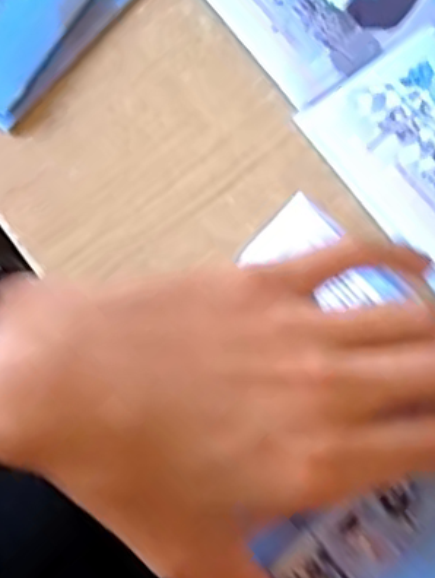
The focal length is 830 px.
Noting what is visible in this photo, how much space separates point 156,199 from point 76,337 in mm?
123

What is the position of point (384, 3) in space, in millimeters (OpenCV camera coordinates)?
(75, -128, 365)

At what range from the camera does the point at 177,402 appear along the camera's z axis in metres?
0.245

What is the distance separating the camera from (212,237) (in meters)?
0.354

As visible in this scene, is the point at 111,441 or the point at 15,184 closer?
the point at 111,441

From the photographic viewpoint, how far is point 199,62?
14.44 inches

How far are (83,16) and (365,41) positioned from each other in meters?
0.127

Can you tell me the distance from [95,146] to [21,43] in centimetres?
5.7

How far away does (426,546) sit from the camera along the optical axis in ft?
0.970

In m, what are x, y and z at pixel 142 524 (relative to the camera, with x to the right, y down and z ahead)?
(-0.023, 0.069, 0.256)

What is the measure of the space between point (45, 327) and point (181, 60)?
0.169 metres

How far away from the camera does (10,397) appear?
23.9 centimetres

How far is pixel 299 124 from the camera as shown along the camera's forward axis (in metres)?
0.359

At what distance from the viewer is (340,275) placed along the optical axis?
295 millimetres

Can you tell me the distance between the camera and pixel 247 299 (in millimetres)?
267

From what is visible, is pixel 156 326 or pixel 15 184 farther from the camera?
pixel 15 184

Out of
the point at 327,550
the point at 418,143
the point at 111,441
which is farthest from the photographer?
the point at 418,143

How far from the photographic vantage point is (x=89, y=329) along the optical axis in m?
0.247

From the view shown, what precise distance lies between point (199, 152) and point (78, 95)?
60 mm

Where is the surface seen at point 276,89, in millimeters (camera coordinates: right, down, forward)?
(26, -88, 364)

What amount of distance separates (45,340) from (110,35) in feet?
0.582

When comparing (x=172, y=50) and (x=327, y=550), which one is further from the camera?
(x=172, y=50)

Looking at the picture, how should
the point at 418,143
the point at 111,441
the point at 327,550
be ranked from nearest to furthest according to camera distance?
the point at 111,441 → the point at 327,550 → the point at 418,143
